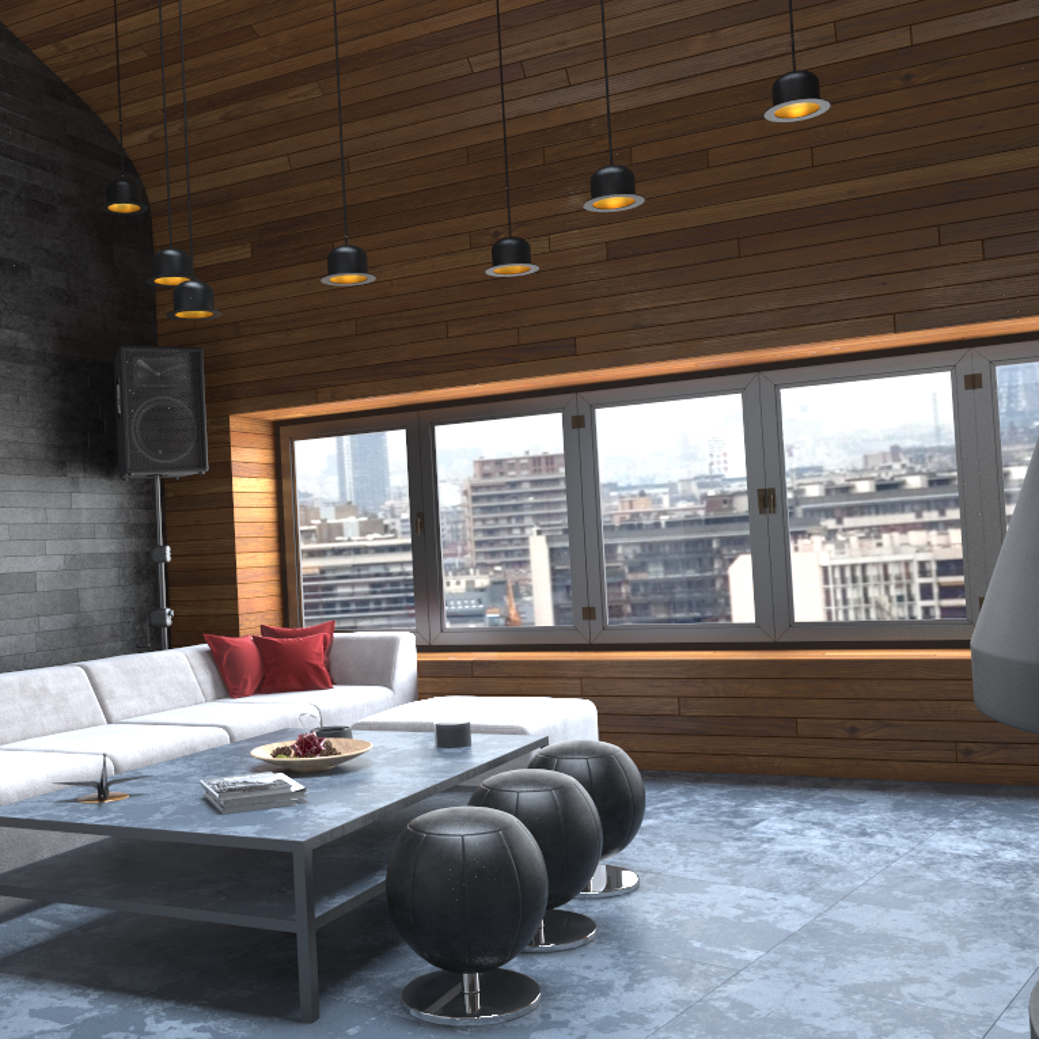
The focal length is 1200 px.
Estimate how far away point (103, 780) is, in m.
3.48
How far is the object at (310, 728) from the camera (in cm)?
391.5
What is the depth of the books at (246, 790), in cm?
342.6
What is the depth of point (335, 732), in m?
4.44
